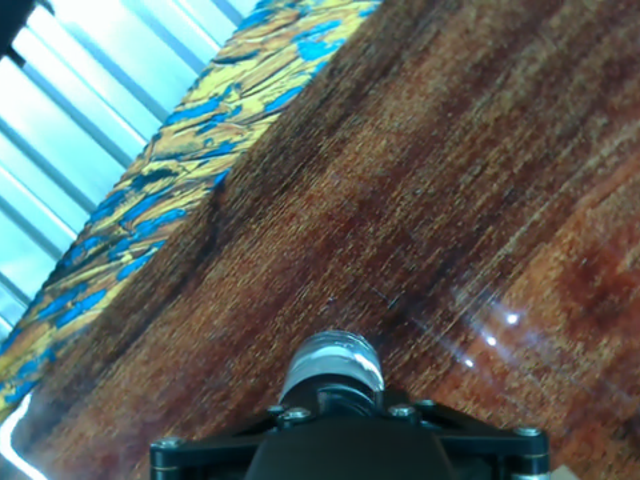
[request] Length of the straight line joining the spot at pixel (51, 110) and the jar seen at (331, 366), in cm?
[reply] Roughly 25.5 cm.
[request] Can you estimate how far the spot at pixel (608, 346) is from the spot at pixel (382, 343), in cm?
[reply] Roughly 15.8 cm in a straight line.
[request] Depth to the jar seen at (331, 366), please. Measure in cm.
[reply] I'd say 31.6 cm.
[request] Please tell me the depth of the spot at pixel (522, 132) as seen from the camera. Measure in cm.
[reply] That's 39.7 cm.
